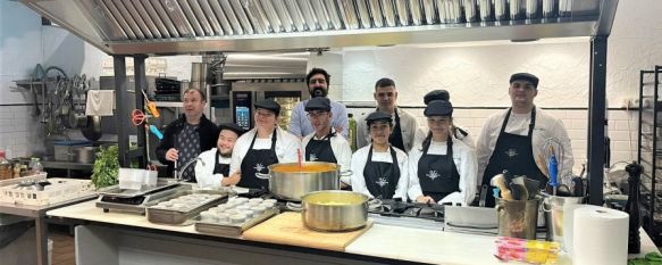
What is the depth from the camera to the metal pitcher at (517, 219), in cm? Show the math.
Edges: (497, 219), (537, 219)
Physical size across the view ~ 15.5 cm
Size in the image = 537 - 497 = 40 px
Focal length ~ 500 px
Depth = focal length * physical size / size in the image = 500 * 15.5 / 40 = 193.8 cm
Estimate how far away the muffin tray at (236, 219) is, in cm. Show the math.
Edges: (202, 233), (272, 198)
Physical size across the view ~ 34.9 cm
Size in the image = sqrt((272 - 202)**2 + (233 - 198)**2) = 78 px
Depth = focal length * physical size / size in the image = 500 * 34.9 / 78 = 223.7 cm
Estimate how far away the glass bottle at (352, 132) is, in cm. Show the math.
Edges: (352, 113), (353, 152)
Physical size across the view ~ 37.1 cm
Size in the image = sqrt((353 - 352)**2 + (152 - 113)**2) = 39 px
Depth = focal length * physical size / size in the image = 500 * 37.1 / 39 = 475.6 cm
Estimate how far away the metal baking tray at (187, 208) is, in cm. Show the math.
Edges: (147, 220), (227, 194)
Physical size across the view ~ 39.4 cm
Size in the image = sqrt((227 - 147)**2 + (220 - 194)**2) = 84 px
Depth = focal length * physical size / size in the image = 500 * 39.4 / 84 = 234.5 cm
